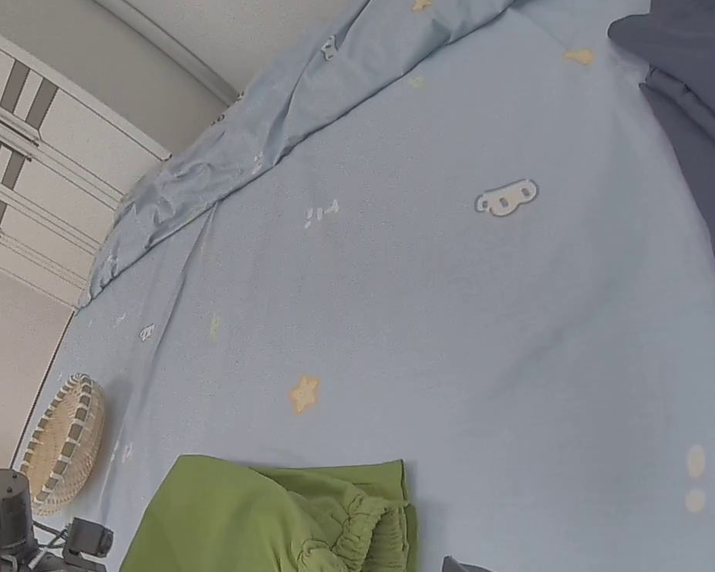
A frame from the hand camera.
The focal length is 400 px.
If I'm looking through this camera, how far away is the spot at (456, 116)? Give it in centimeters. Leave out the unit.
45.0
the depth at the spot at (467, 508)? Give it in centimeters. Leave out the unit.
21.5
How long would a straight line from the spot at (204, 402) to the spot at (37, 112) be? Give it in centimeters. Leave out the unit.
142.9
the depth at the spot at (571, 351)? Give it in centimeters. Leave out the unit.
23.9
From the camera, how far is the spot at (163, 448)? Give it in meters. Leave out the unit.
0.419
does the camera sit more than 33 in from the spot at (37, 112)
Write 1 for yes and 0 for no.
1
